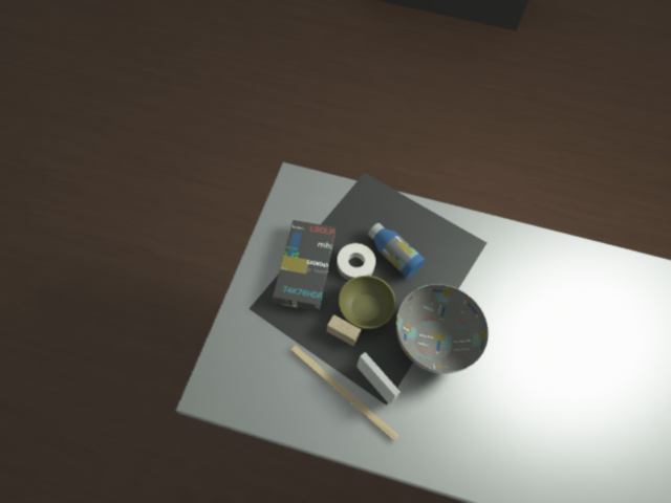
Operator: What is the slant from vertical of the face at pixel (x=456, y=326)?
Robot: 48 deg
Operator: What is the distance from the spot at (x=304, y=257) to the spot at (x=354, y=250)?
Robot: 9.5 centimetres
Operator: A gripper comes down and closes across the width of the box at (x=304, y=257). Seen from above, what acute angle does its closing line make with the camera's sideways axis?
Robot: 5 deg
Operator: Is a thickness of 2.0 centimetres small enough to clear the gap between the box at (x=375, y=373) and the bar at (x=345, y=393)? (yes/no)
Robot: yes
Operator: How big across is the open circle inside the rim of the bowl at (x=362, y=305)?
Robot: 9.3 centimetres
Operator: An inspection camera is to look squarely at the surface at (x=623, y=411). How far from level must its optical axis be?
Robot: 90 deg
